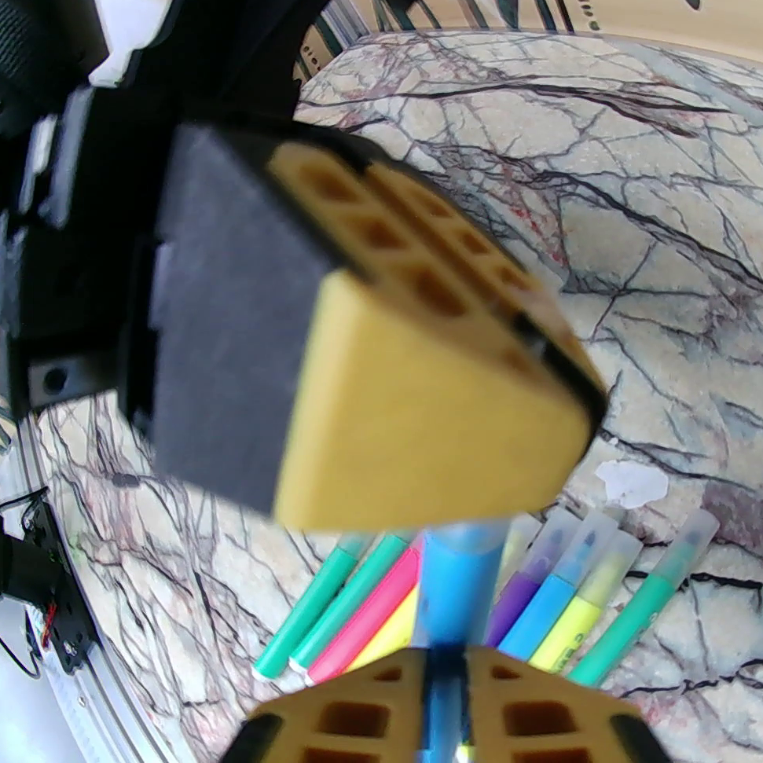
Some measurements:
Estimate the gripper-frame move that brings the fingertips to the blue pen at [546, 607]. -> right 4.1 cm, down 10.7 cm, forward 8.2 cm
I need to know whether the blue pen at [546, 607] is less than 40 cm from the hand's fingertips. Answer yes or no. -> yes
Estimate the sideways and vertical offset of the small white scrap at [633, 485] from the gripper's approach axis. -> right 8.6 cm, down 7.4 cm
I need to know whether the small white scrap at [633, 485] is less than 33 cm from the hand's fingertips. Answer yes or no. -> yes
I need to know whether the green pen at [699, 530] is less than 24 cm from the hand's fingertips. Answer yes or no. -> yes
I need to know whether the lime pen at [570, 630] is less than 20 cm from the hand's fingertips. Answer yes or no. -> yes
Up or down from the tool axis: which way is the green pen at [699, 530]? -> down
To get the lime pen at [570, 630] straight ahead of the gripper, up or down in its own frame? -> down
